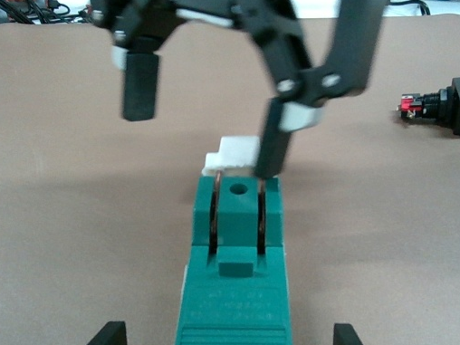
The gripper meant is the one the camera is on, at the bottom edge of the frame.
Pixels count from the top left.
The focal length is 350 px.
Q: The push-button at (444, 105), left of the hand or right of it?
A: Right.
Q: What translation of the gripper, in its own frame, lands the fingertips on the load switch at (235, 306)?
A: Right by 0.004 m, up by 0.026 m, back by 0.021 m.
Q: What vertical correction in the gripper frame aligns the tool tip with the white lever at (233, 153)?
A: Up by 0.091 m.
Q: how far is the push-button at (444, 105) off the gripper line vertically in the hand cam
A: Up by 0.142 m.
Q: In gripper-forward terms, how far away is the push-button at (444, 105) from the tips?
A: 0.156 m.
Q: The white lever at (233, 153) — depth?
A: 0.195 m.
